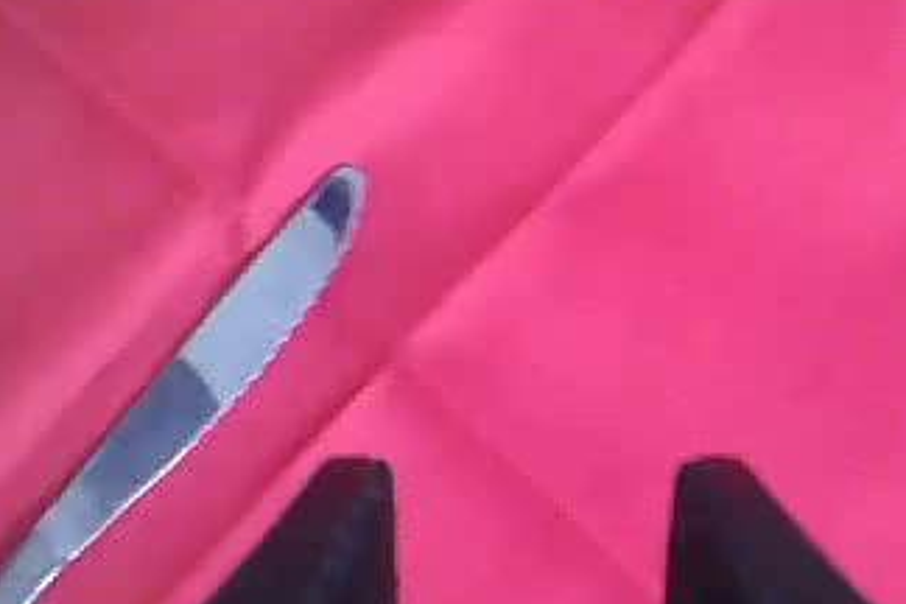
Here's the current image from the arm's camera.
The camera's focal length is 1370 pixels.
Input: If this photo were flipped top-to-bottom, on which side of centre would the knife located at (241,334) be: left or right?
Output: left
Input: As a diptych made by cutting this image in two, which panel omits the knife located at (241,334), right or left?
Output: right
